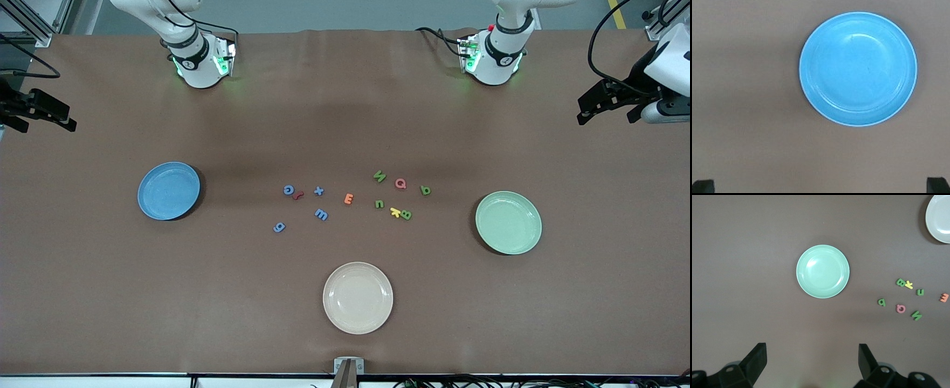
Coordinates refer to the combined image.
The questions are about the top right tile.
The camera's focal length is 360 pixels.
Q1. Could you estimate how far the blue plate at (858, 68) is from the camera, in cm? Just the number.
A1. 62.5

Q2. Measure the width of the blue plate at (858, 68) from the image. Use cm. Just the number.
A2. 19.9

